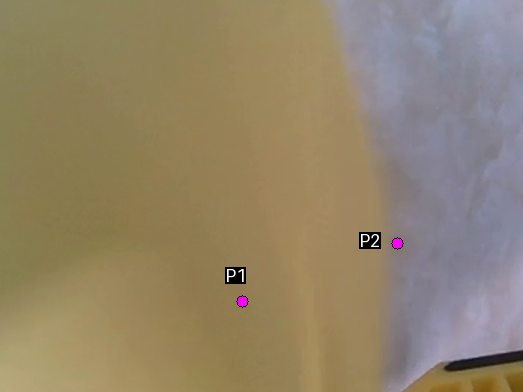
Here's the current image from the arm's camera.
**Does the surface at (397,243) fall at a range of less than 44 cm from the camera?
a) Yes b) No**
a

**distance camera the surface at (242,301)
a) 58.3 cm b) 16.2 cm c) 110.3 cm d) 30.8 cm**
b

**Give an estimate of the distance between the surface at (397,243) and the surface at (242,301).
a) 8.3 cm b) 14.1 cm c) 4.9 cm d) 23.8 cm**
a

